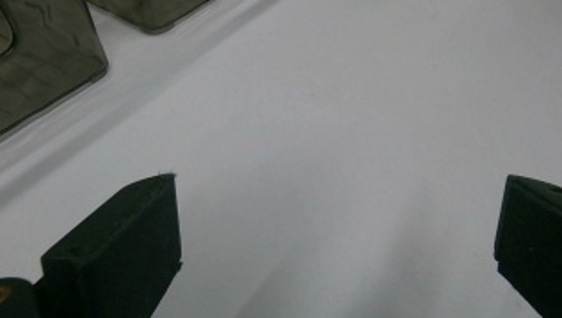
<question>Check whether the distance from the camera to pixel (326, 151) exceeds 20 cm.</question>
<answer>No</answer>
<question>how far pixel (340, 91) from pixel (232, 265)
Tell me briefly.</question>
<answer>I get 10.5 cm.</answer>
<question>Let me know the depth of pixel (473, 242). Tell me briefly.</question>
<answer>Roughly 14.5 cm from the viewpoint.</answer>
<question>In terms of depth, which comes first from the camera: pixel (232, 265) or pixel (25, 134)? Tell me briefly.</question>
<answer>The closer one is pixel (232, 265).</answer>
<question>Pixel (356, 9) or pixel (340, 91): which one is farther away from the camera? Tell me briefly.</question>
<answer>It's pixel (356, 9).</answer>
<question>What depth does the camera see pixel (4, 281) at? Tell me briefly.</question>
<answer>6.2 cm, roughly.</answer>
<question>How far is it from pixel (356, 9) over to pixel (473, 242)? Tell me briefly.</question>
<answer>About 16.4 cm apart.</answer>
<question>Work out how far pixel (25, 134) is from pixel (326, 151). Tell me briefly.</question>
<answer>Roughly 13.2 cm in a straight line.</answer>
